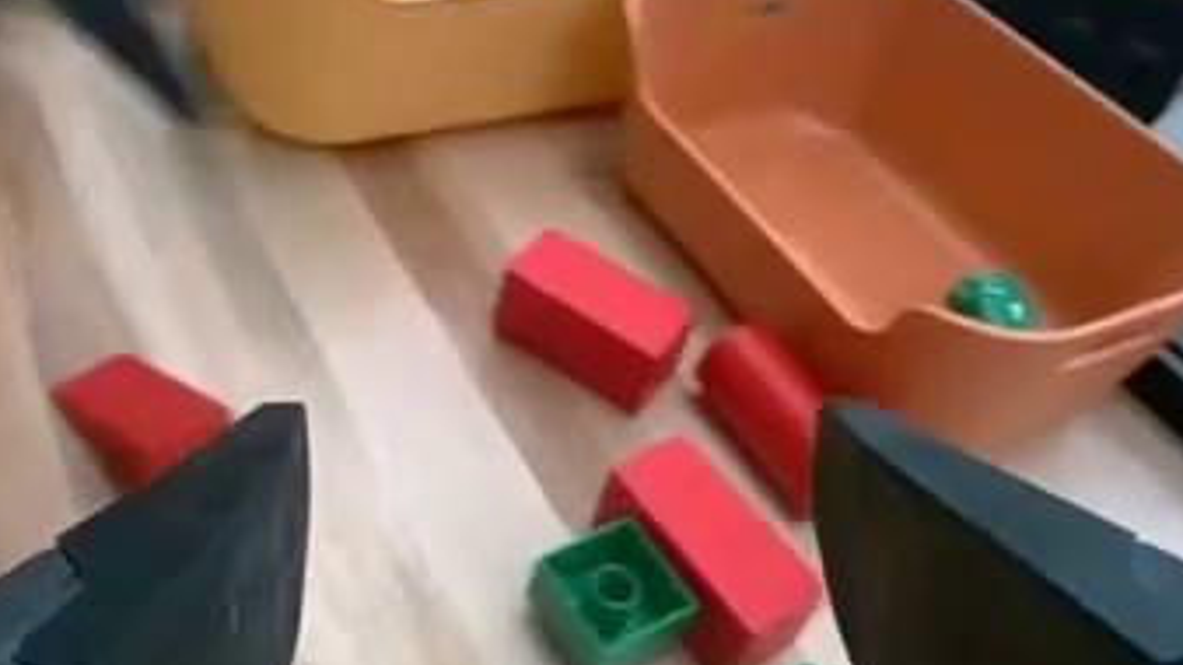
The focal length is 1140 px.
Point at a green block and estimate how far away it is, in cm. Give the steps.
Location: (614, 603)
Edges: (548, 636), (669, 566)
Span in the image = sqrt((669 - 548)**2 + (636 - 566)**2) = 140 px
True span ~ 3.8 cm
Distance = focal length * true span / span in the image = 1140 * 3.8 / 140 = 30.9 cm
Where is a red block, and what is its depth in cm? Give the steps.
Location: (582, 313)
Edges: (510, 272), (673, 366)
Span in the image = sqrt((673 - 510)**2 + (366 - 272)**2) = 188 px
True span ~ 6.2 cm
Distance = focal length * true span / span in the image = 1140 * 6.2 / 188 = 37.6 cm
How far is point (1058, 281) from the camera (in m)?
0.427
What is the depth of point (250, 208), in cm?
43.3
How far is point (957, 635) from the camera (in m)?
0.077
